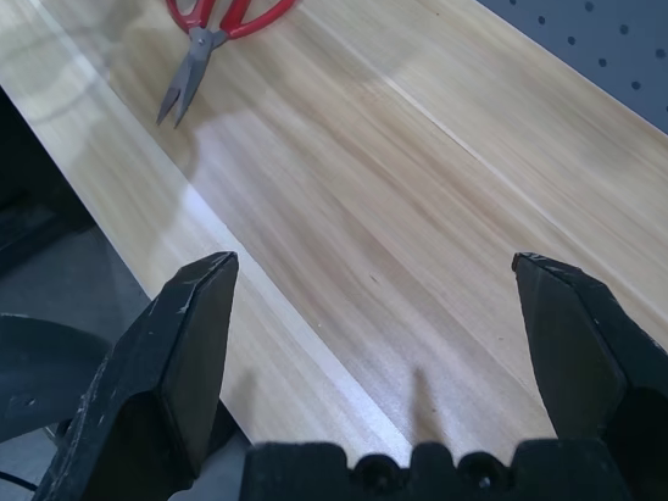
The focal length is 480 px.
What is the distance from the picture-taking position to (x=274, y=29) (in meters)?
0.330

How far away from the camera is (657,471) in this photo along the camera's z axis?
0.241 feet

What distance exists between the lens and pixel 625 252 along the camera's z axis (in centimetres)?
24.8

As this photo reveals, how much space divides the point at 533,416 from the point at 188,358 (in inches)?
7.04

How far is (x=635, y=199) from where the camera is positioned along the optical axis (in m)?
0.261

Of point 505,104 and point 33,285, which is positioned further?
point 33,285

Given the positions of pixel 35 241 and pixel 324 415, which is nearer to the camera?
pixel 324 415

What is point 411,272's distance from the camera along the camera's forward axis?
0.247 meters

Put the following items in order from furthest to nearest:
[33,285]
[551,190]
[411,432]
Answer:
[33,285], [551,190], [411,432]

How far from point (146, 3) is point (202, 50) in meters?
0.076

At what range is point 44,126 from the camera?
29.3 centimetres

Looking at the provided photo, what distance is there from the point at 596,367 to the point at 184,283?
0.270 ft

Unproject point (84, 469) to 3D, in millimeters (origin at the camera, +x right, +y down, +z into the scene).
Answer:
(-34, 30, 67)

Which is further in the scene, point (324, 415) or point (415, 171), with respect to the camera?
point (415, 171)

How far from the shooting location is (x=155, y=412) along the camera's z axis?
8.1 centimetres

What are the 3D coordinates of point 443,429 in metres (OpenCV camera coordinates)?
(0.048, 0.079, 0.214)

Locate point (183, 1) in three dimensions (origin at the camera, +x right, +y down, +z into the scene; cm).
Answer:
(-10.9, -18.0, 34.3)

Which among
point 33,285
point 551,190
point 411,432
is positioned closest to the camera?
point 411,432

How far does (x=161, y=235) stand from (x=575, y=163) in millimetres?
236

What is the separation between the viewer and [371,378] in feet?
0.737

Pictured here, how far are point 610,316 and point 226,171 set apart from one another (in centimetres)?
22.8

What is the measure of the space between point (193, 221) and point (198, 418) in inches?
7.21

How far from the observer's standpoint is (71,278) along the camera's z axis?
0.880 metres
